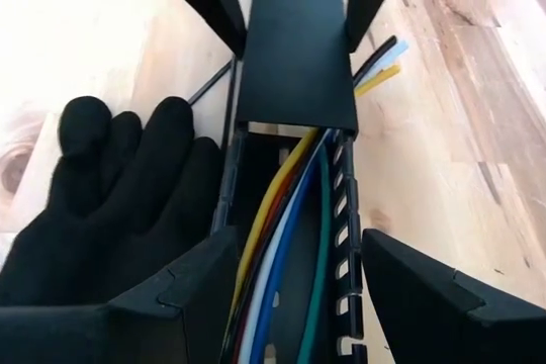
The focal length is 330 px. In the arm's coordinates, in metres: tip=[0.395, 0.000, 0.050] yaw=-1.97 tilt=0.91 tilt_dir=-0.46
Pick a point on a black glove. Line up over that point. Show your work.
Black glove: pixel (125, 216)
Where the gripper would land: (294, 268)
Error right in the image ≈ -0.073 m
Error up in the image ≈ 0.021 m
Image right, in the arm's axes = (cos(yaw), sin(yaw)) = (cos(-1.97), sin(-1.97)) = (-0.389, -0.921)
Image up, in the arm's axes = (-sin(yaw), cos(yaw)) = (0.921, -0.389)
Move = error right × image right + error up × image up = -0.073 × (-0.389, -0.921) + 0.021 × (0.921, -0.389) = (0.048, 0.059) m
New position = tip + move = (0.395, 0.000) + (0.048, 0.059) = (0.443, 0.059) m
Distance to move = √(0.048² + 0.059²) = 0.076 m
Lined up already (within 0.02 m)? 0.076 ≥ 0.02, so no
